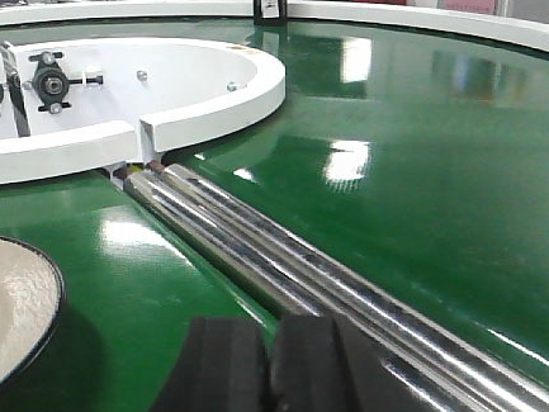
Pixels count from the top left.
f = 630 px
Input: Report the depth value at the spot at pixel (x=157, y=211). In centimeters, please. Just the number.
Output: 54.8
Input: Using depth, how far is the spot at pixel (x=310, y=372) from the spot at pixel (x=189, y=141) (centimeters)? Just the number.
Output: 59.6
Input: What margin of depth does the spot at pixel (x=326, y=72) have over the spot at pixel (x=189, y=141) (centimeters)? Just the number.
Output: 31.7
